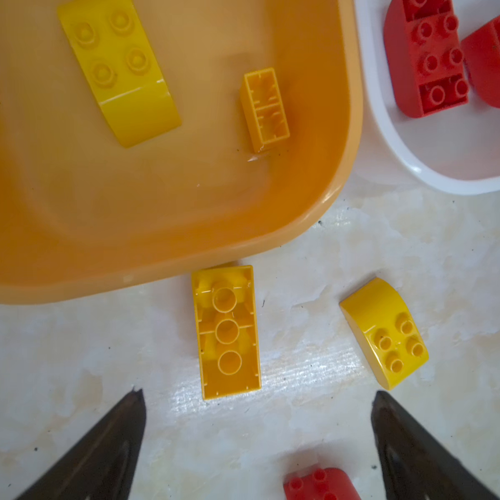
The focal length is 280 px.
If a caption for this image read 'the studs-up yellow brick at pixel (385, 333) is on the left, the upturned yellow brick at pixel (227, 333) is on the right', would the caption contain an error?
Yes
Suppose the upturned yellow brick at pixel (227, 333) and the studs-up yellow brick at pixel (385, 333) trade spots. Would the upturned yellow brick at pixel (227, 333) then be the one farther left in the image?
No
